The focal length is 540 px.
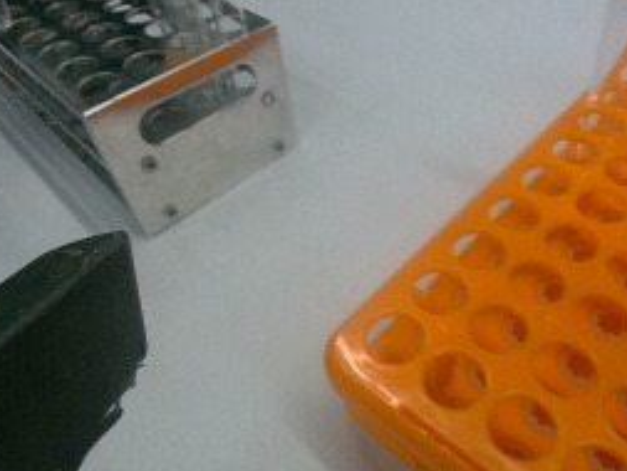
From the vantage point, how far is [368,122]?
32.4cm

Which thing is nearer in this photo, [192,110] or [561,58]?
[192,110]

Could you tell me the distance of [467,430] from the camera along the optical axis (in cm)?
13.9

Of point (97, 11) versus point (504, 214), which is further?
point (97, 11)

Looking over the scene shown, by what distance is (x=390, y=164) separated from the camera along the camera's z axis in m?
0.295

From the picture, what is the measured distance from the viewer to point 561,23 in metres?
0.370

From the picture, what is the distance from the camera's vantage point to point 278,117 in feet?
0.981

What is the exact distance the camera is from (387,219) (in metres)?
0.267

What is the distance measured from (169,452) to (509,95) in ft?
0.879

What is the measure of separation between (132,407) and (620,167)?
0.214 meters

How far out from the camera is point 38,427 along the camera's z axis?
0.064m

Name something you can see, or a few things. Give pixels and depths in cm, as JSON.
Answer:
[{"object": "metal rack", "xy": [127, 92], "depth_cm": 24.0}]

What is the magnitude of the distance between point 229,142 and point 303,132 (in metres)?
0.057

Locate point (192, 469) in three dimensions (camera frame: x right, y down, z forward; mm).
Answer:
(-43, 85, 197)

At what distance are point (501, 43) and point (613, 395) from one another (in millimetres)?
290

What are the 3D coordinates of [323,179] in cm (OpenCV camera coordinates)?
(0.6, -3.0, 29.5)

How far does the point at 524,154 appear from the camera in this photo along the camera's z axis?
0.692 ft
